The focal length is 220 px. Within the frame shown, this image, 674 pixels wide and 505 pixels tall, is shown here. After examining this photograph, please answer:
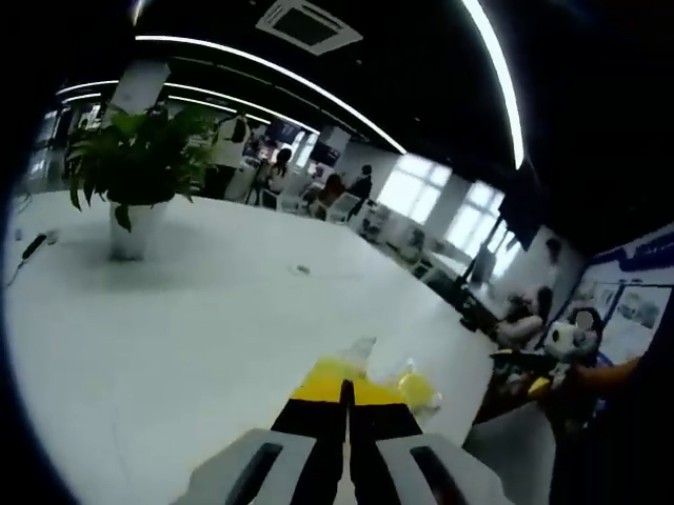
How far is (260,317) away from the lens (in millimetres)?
395

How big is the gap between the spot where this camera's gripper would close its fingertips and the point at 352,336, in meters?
0.36

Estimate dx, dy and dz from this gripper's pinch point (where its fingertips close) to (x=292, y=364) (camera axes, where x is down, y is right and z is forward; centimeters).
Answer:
(9.7, -8.8, 20.9)

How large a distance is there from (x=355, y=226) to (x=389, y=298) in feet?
13.22

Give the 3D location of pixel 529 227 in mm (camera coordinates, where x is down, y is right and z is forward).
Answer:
(-271, 1059, 968)

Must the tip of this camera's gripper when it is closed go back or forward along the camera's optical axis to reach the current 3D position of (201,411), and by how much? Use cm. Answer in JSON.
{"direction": "forward", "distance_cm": 6.3}

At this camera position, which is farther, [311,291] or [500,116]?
[500,116]

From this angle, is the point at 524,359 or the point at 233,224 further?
the point at 233,224

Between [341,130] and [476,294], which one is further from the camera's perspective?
[341,130]

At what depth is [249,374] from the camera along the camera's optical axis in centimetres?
27.7

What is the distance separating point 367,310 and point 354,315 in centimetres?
5.8

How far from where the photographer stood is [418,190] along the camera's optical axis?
475.2 centimetres

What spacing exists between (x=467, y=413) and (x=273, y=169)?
9.820 ft

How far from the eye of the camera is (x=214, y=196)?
224.4cm

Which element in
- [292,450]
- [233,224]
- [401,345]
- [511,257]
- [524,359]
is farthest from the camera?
[511,257]

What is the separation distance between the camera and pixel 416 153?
479.7cm

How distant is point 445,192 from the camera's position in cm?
437.7

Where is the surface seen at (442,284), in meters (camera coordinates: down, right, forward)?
(0.124, 1.099, 2.437)

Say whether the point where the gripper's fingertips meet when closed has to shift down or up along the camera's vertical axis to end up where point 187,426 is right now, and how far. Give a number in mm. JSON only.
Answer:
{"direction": "down", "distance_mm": 125}

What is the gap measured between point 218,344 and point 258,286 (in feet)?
0.65

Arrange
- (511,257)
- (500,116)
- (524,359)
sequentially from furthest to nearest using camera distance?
(511,257), (500,116), (524,359)

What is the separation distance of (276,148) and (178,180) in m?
3.17

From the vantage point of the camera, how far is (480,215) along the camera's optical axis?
12.899ft

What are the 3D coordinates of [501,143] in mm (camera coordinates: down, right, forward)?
(-2020, 2374, 2392)

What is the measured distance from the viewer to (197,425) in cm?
16.8

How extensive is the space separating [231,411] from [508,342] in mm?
1843

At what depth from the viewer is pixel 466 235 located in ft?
13.54
